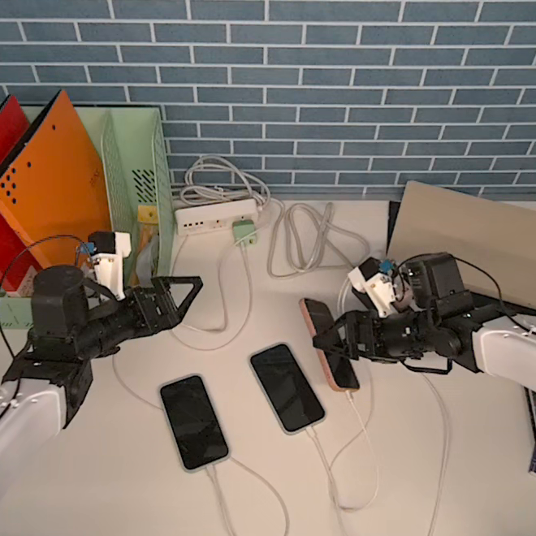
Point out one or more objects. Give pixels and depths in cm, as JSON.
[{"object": "middle phone green case", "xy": [274, 366], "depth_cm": 99.8}, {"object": "green plastic file basket", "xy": [130, 145], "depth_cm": 104.0}, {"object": "orange file folder", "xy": [49, 198], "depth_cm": 98.9}, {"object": "white power strip", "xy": [212, 222], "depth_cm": 114.8}]
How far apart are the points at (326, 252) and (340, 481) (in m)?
0.435
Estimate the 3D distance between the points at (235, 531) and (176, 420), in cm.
18.5
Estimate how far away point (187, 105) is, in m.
1.105
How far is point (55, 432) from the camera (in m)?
0.616
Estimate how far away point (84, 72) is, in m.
1.050
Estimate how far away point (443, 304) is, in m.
0.749
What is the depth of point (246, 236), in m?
1.130
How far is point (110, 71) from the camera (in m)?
1.050
